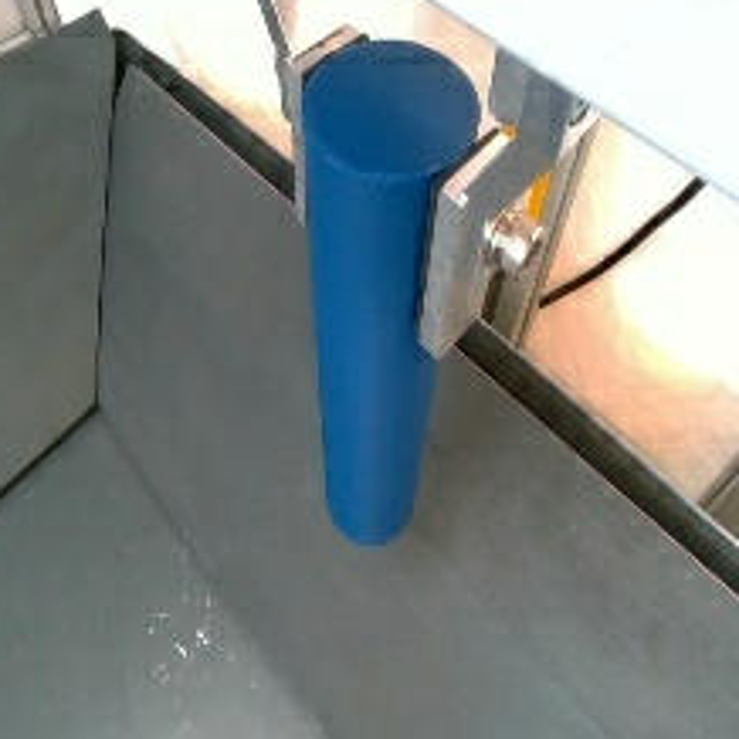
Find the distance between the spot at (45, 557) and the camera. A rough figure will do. 39 centimetres
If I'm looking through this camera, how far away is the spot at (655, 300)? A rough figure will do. 33 centimetres
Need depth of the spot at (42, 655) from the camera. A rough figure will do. 36 centimetres
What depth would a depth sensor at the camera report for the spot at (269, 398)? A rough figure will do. 36 centimetres
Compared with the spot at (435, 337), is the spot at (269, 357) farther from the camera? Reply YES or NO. YES
